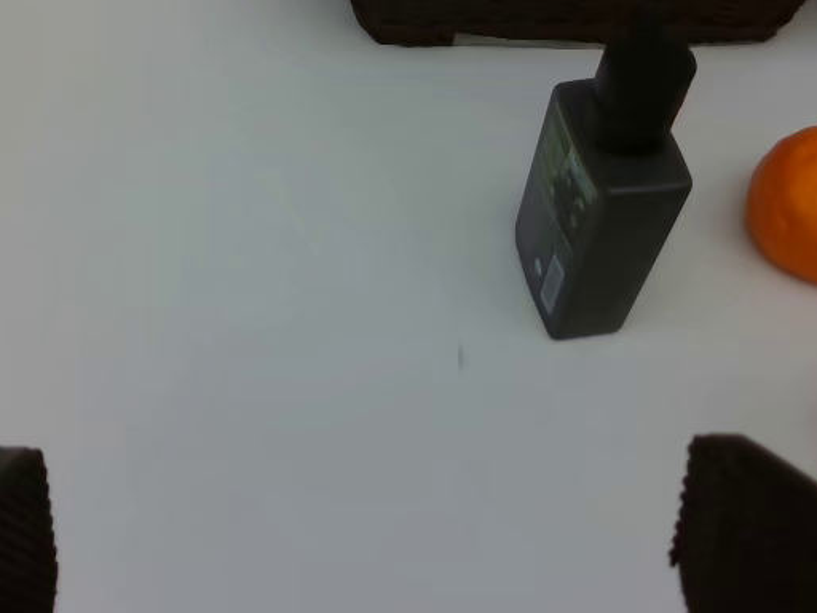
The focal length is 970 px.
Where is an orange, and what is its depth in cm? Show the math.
Position in the image: (793, 214)
Endpoints: (793, 134), (793, 273)
Span in the image = 273 - 134 = 139 px
Physical span ~ 6.5 cm
Depth = focal length * physical span / span in the image = 970 * 6.5 / 139 = 45.4 cm
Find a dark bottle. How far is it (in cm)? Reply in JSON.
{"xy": [608, 185], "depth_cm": 35.7}
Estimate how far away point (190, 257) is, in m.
0.46
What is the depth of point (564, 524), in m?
0.38
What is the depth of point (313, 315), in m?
0.44
